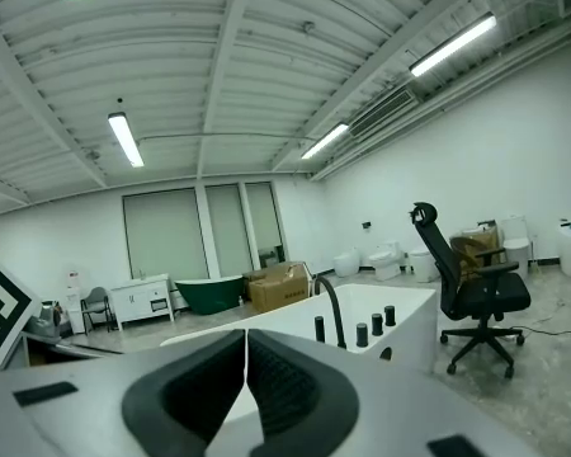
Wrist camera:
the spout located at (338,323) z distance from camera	0.64 m
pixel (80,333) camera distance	1.82 m
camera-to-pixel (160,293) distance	2.66 m
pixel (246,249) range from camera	4.16 m
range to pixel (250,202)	4.38 m
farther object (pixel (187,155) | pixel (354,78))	pixel (187,155)
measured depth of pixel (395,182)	3.59 m
